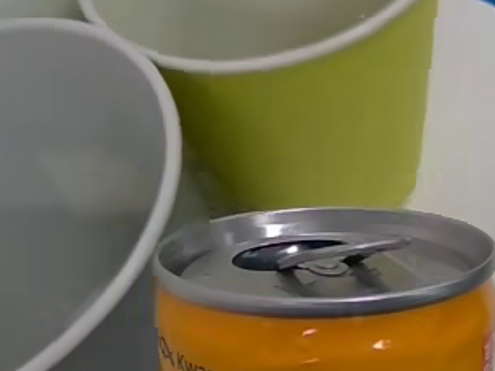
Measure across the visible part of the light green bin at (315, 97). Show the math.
Actual size ≈ 17.7 cm
Edge pixels: (86, 17), (434, 17)
Size in pixels = 434 − 86 = 348 px
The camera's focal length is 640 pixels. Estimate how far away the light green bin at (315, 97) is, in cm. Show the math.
Depth = focal length × actual size ÷ size in pixels = 640 × 17.7 ÷ 348 = 32.6 cm
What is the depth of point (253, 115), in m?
0.324
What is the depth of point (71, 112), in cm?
35.9
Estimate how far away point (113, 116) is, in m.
0.351
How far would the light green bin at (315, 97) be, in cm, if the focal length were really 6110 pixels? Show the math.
Depth = focal length × actual size ÷ size in pixels = 6110 × 17.7 ÷ 348 = 310.8 cm
